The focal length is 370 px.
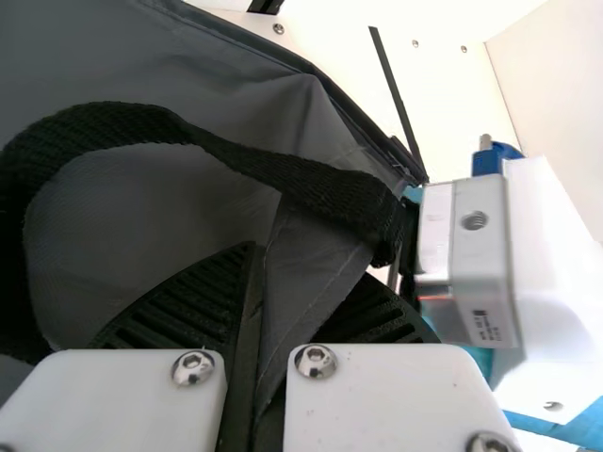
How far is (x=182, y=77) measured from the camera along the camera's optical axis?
0.33 m

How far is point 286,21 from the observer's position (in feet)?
1.46

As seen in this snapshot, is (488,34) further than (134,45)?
Yes

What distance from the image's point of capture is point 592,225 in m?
0.61

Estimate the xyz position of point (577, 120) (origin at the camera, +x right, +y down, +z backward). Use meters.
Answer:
(0.455, -0.165, -0.601)

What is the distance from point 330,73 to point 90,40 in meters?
0.27

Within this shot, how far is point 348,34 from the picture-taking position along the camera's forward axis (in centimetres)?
49.6

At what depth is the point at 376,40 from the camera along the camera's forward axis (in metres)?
0.52

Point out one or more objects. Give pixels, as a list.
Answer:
- coarse woven strap (311, 180)

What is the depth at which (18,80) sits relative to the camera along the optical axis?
0.876ft

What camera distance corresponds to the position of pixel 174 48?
13.23 inches

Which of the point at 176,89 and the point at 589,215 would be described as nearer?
the point at 176,89

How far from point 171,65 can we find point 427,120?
1.223ft

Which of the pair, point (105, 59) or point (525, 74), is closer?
point (105, 59)

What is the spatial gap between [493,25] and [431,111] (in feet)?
0.80

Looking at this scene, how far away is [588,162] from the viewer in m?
0.60

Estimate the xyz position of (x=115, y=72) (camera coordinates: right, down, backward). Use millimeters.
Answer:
(-157, -125, -307)

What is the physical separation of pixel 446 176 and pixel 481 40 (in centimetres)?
33.4
